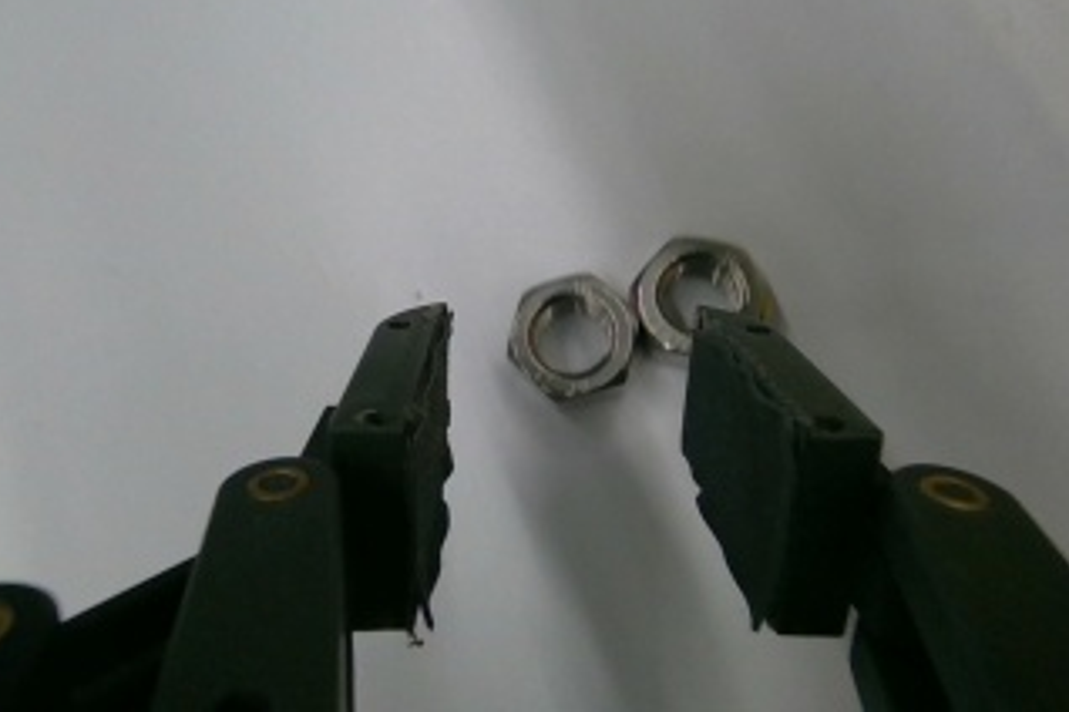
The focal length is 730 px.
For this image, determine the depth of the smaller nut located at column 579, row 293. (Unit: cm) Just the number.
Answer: 12.7
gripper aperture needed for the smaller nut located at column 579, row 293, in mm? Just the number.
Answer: 22
